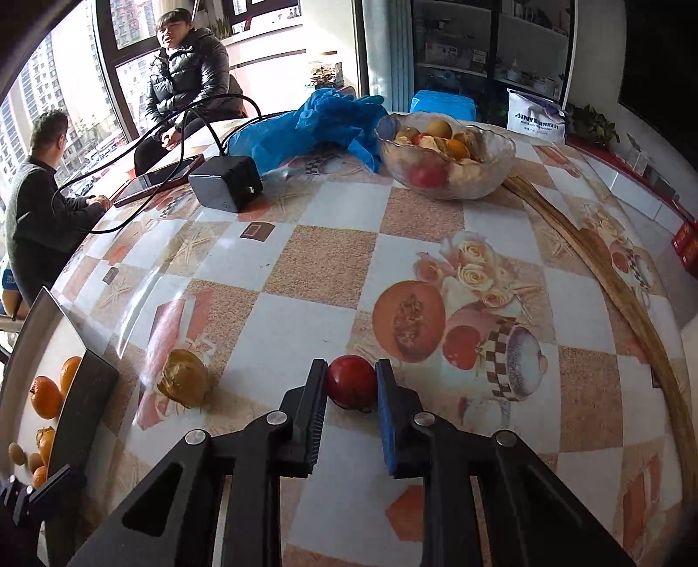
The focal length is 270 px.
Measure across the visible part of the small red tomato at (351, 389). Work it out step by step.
Real span ≈ 2.5 cm
Edge pixels: (351, 354), (351, 410)
Span in pixels = 410 - 354 = 56 px
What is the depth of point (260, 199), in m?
0.23
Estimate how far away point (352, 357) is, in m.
0.12
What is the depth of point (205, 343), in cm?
14.6
